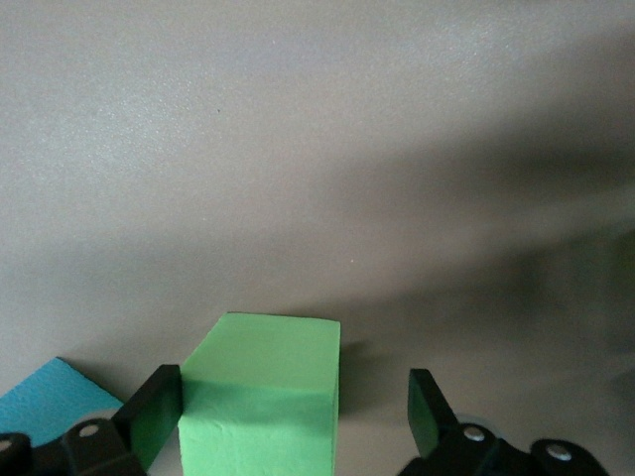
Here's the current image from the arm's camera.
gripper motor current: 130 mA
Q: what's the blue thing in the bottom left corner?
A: it's a blue object with a flat, slightly textured surface, partly cut off by the edge of the photo.
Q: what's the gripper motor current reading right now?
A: the gripper motor current is 130 mA.
Q: Would you say the point at (x=366, y=416) or the green block at (x=262, y=398) is farther from the camera?
A: point at (x=366, y=416)
Q: Not the pixel distance, the real one: how far is the green block at (x=262, y=398) from the point at (x=585, y=430), in centimetres?
A: 17.9
Q: Let me know the depth of the point at (x=355, y=379). Report lengths in centimetres.
A: 20.0
Q: Say the depth of the point at (x=198, y=127). Report lengths in centimetres.
A: 17.4
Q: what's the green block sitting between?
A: the two black gripper fingers
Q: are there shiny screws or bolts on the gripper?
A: yes, there are
